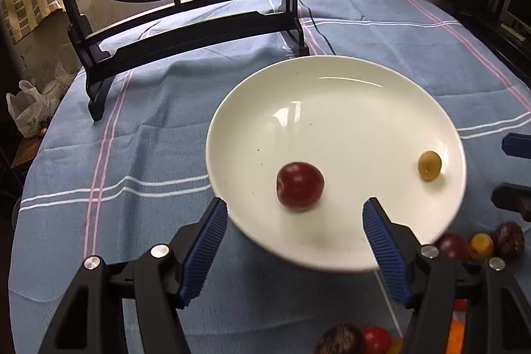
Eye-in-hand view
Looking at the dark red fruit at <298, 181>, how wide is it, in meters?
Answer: 0.037
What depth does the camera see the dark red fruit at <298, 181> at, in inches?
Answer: 7.4
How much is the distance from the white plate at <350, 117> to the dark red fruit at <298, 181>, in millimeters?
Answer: 124
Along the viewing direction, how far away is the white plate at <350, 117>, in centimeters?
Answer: 27.8
